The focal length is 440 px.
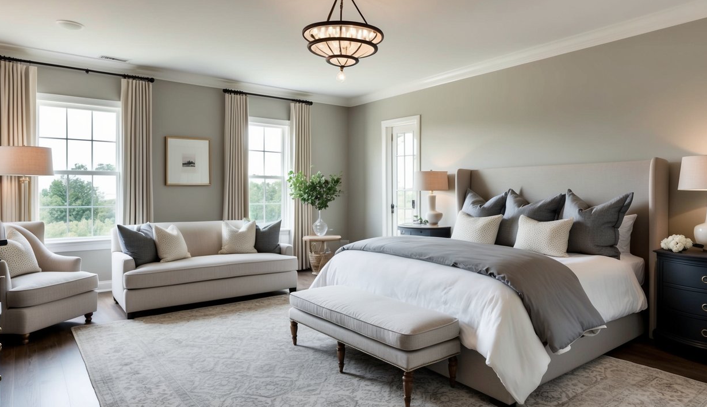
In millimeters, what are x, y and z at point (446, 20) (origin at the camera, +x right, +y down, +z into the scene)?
(818, -1604, 3840)

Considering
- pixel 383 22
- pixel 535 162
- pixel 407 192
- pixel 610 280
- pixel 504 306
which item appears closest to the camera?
pixel 504 306

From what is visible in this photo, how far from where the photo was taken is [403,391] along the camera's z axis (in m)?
2.67

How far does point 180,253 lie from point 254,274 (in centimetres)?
82

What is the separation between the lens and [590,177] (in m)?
4.12

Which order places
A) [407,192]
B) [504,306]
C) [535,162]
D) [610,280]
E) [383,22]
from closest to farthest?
[504,306] < [610,280] < [383,22] < [535,162] < [407,192]

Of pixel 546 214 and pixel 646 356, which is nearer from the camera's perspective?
pixel 646 356

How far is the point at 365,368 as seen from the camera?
3.05 meters

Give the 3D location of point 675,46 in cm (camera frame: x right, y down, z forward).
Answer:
(269, -131, 364)

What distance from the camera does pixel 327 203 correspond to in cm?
654

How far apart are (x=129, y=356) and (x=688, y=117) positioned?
4790mm

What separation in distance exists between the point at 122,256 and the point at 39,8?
230 cm

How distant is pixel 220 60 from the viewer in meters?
5.14

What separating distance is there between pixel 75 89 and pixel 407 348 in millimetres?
4852

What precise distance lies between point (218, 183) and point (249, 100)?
1283 mm

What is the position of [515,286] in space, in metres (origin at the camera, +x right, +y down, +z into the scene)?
(0.93, 0.47, 2.52)

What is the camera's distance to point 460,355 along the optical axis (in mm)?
2677

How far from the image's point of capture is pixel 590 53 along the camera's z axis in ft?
13.8

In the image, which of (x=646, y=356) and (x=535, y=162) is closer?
(x=646, y=356)

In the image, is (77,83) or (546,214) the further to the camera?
(77,83)

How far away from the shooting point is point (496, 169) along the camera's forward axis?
503cm

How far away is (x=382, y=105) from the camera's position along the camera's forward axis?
6703 mm

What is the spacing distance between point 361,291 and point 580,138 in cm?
276
